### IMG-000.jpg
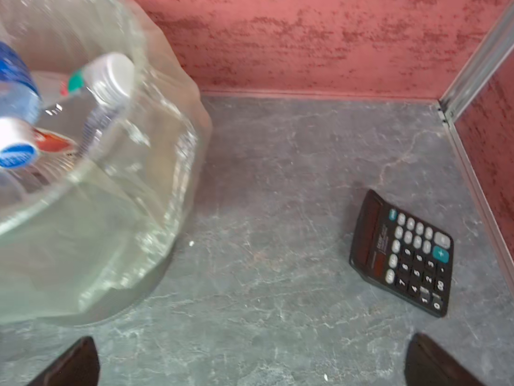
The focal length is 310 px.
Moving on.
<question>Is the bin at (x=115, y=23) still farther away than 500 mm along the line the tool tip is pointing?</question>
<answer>no</answer>
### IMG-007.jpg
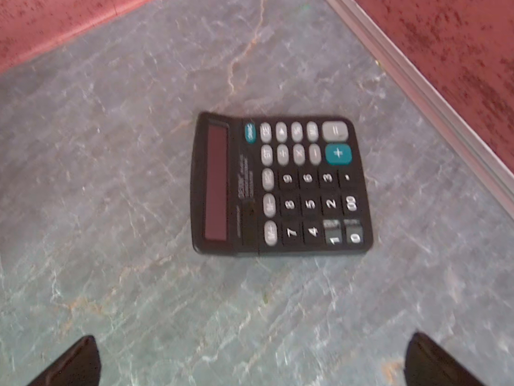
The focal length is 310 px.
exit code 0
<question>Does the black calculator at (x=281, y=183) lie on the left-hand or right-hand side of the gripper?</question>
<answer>right</answer>
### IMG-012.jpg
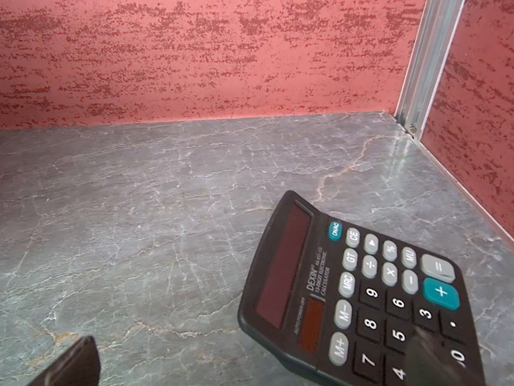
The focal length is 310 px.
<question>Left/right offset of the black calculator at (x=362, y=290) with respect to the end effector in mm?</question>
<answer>76 mm right</answer>
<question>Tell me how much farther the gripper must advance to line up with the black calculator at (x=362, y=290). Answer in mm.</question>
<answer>95 mm</answer>
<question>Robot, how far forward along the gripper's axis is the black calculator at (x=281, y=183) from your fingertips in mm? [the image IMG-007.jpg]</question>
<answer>172 mm</answer>
